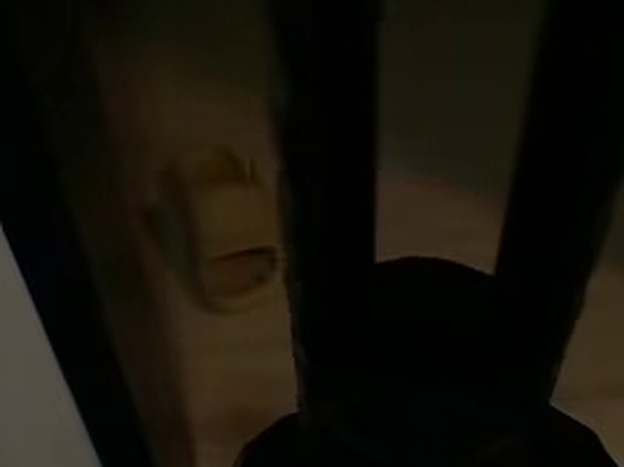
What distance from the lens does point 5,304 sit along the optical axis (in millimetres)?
485

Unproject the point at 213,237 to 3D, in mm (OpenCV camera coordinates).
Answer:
(-95, 4, 932)

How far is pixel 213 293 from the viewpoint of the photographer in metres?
0.928

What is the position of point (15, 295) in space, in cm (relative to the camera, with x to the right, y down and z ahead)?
(-15.0, 3.2, 48.2)

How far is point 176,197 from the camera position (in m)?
1.004

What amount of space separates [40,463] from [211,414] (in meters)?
0.271

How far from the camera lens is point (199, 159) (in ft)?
3.402

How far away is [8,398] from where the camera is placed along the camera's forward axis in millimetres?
538

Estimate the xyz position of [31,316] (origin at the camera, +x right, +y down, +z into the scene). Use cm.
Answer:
(-14.5, 4.3, 49.4)

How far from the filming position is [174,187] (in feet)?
3.334

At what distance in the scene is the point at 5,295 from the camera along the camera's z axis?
1.578 ft

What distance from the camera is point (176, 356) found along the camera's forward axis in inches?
35.25

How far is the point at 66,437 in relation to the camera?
0.574 m
